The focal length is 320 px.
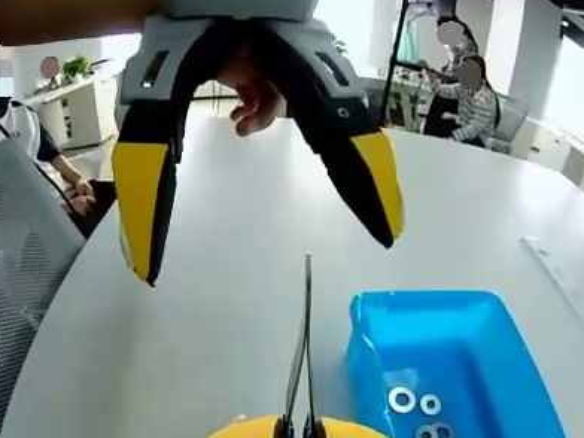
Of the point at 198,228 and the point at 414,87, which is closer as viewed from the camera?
the point at 198,228

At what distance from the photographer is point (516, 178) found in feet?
1.987

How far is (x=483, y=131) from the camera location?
1.836 metres

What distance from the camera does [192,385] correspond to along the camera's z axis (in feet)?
0.593

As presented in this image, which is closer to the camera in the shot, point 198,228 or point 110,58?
point 198,228

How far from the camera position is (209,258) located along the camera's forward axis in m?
0.292

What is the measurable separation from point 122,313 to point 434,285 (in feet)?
0.935

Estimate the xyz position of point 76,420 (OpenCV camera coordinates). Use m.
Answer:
(-0.149, 0.125, 0.142)

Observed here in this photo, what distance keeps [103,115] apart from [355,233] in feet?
11.383

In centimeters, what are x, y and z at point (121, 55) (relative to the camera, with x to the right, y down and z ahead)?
(-231.3, -237.1, 348.6)

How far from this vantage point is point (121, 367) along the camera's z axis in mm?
185

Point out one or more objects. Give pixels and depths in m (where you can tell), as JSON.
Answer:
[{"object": "container", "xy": [495, 420], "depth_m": 0.153}, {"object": "metal tweezers", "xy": [301, 338]}, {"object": "washers", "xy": [422, 434], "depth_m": 0.152}]

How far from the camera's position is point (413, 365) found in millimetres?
199

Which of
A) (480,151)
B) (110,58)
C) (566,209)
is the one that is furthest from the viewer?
(110,58)

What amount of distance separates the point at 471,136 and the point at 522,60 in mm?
2417

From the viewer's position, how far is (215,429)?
15.5cm

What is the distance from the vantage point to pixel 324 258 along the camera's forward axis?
301mm

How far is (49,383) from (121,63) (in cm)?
465.6
